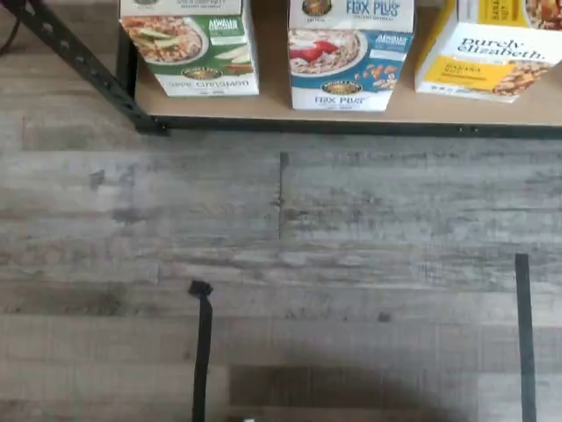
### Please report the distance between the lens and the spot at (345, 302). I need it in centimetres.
roughly 77.1 cm

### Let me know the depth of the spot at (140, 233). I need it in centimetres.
roughly 79.7 cm

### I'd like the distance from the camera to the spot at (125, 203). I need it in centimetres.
roughly 80.3 cm

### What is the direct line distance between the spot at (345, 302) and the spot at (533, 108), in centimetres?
roughly 36.9 cm

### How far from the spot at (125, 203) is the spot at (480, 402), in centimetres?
roughly 59.1 cm

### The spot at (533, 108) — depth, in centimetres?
roughly 71.6 cm

